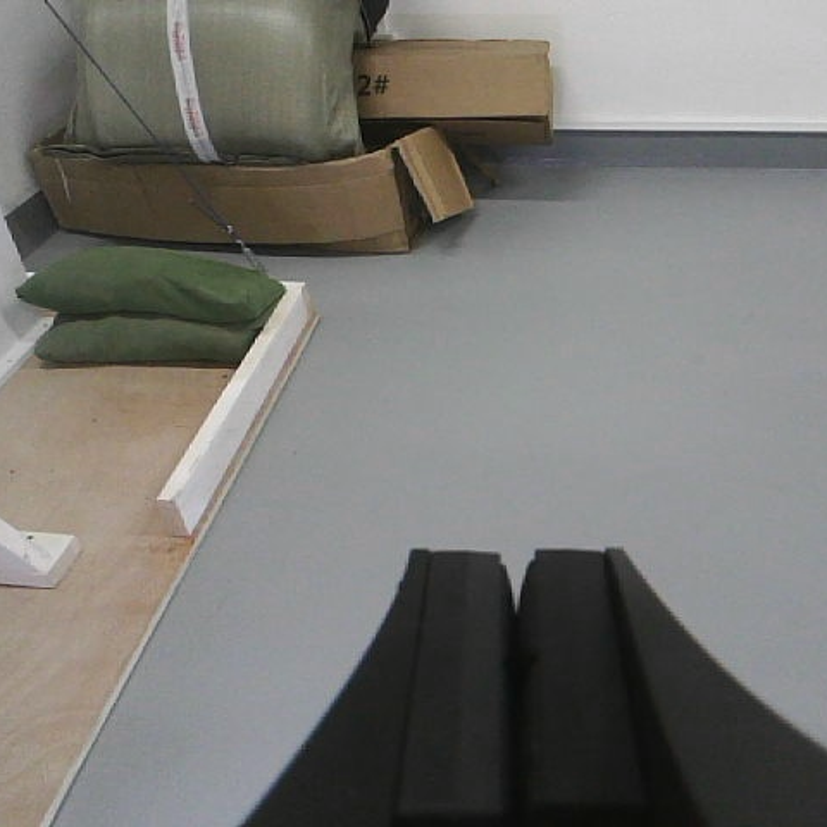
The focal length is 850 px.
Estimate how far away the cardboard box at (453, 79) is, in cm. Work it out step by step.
Actual size ≈ 25.9 cm
Edge pixels: (453, 40), (453, 138)
Apparent size = 138 − 40 = 98 px
Distance = focal length × actual size ÷ apparent size = 850 × 25.9 ÷ 98 = 224.6 cm
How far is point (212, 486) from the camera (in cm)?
141.7
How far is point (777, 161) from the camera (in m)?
2.481
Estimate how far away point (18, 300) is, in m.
1.777
